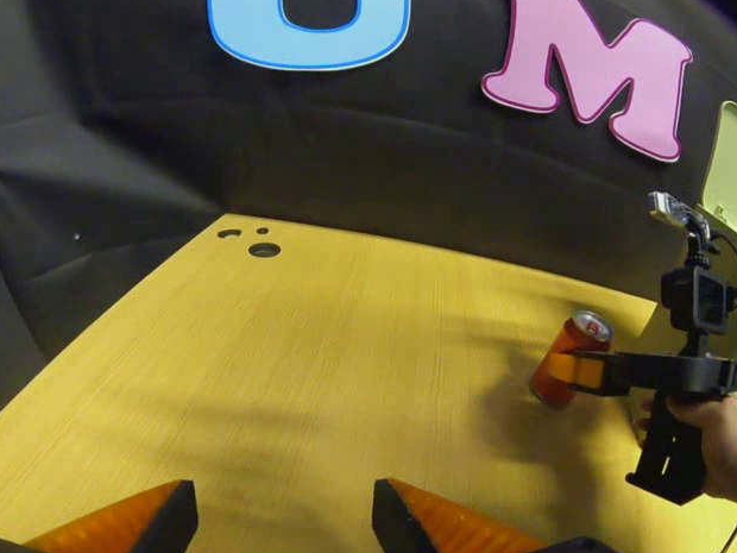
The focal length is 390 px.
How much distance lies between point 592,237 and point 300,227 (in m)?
0.555

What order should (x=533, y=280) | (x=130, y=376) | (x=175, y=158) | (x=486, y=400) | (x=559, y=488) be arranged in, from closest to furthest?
(x=559, y=488) < (x=130, y=376) < (x=486, y=400) < (x=175, y=158) < (x=533, y=280)

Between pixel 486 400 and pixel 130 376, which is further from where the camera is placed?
pixel 486 400

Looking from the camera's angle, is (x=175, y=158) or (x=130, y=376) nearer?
(x=130, y=376)

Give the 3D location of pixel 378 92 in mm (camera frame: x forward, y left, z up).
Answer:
(500, -30, 306)

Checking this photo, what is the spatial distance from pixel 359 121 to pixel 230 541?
0.599 meters

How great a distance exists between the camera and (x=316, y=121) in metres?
0.540

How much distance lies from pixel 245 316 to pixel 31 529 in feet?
1.237

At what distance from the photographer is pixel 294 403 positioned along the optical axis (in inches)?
13.90

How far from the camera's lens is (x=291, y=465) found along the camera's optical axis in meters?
0.288

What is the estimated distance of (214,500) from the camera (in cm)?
23.8

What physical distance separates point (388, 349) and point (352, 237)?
0.327m

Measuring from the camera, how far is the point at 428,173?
1.906ft

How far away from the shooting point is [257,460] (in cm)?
28.5

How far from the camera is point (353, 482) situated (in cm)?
28.4

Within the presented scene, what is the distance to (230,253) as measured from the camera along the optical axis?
1.987 feet

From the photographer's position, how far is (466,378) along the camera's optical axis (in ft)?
1.406

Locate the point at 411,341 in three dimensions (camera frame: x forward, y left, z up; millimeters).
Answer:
(473, -57, -92)

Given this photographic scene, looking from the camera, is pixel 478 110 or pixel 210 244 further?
pixel 210 244

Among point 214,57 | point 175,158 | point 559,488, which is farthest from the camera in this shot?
point 175,158

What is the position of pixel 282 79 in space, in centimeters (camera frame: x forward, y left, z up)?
(48.9, 10.7, 33.9)

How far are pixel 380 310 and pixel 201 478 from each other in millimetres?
336

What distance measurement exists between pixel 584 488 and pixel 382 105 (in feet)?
1.984
